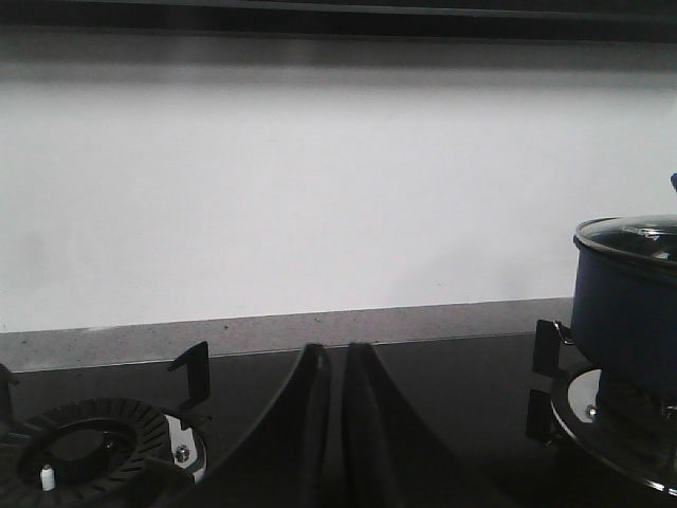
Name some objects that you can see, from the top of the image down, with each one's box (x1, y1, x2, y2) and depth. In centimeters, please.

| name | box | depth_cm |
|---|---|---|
| dark blue cooking pot | [571, 216, 677, 403] | 33.9 |
| black gas stove | [0, 322, 677, 508] | 32.9 |

